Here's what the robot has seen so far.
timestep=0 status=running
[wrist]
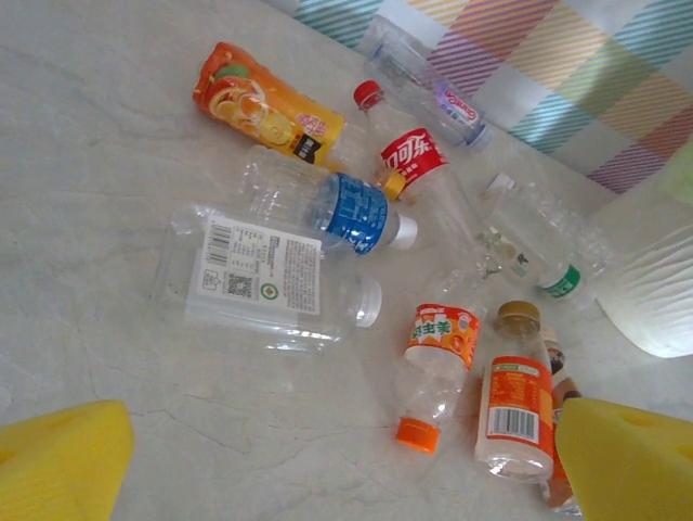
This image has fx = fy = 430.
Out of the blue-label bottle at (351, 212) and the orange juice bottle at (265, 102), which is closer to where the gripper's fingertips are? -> The blue-label bottle.
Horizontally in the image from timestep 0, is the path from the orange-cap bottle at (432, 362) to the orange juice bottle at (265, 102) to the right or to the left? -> Left.
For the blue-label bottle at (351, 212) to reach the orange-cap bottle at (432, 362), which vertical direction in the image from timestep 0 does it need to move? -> Down.
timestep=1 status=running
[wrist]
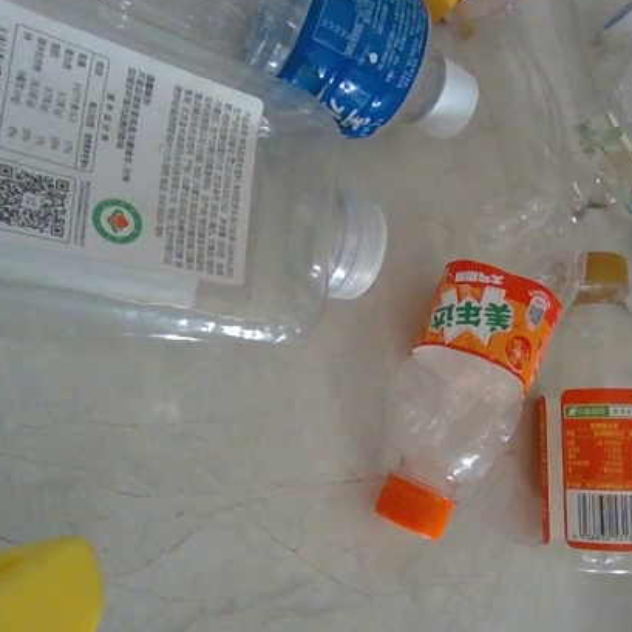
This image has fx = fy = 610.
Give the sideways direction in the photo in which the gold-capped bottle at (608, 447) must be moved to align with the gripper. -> Left.
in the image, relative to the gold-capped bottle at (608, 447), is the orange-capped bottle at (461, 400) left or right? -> Left.
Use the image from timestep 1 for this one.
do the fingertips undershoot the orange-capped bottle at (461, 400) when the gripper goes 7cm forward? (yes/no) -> Yes.
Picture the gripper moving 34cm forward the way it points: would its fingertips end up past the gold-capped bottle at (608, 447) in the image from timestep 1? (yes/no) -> Yes.
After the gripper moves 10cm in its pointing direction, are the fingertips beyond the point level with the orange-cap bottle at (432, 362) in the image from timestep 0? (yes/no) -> No.
